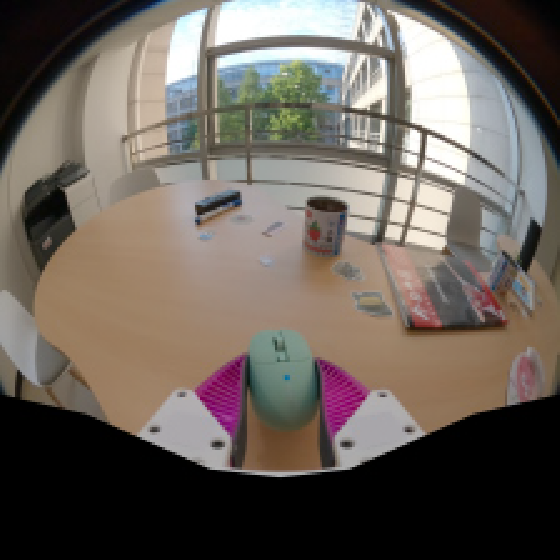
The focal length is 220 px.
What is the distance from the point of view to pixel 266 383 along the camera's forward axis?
0.415 feet

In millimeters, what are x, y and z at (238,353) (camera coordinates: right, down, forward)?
(-46, 82, 228)

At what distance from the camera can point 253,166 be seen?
61.89 inches

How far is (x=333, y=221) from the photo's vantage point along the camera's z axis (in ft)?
1.07

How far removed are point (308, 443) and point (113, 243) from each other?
1.885 feet

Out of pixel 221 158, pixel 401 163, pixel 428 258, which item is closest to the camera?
pixel 428 258

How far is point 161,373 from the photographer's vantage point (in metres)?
0.20

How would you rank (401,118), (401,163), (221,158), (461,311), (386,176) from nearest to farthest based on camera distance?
(461,311), (401,118), (401,163), (386,176), (221,158)

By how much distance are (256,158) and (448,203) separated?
5.400 ft

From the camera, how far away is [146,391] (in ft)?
0.59

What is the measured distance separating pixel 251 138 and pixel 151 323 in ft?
5.18

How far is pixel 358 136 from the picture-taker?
4.239 feet

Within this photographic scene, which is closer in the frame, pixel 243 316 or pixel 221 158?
pixel 243 316

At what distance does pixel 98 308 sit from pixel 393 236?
1.94 metres

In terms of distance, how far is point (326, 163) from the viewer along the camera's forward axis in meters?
1.47

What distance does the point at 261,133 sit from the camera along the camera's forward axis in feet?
4.62

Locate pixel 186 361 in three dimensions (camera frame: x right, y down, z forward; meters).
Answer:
(-0.105, 0.092, 0.216)

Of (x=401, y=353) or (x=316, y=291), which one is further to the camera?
(x=316, y=291)

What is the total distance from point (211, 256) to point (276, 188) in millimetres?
1471

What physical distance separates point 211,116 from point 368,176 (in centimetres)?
136.6

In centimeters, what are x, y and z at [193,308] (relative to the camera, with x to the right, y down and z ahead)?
(-11.7, 4.0, 27.8)

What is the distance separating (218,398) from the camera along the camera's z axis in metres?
0.10

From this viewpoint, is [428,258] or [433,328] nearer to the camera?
[433,328]
